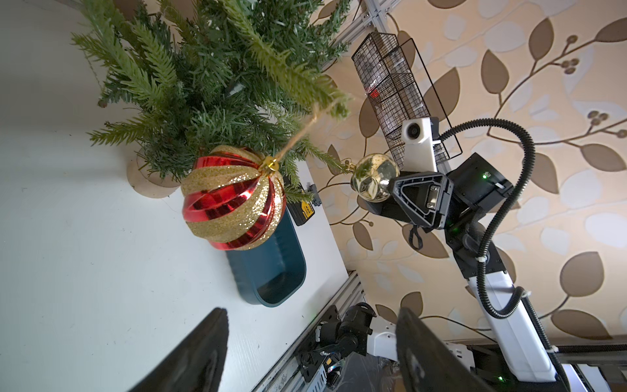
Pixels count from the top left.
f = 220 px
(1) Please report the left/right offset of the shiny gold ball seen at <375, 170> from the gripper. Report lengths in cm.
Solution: 7.8 centimeters to the right.
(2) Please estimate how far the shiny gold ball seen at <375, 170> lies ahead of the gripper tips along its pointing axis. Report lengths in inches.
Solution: 7.5 inches.
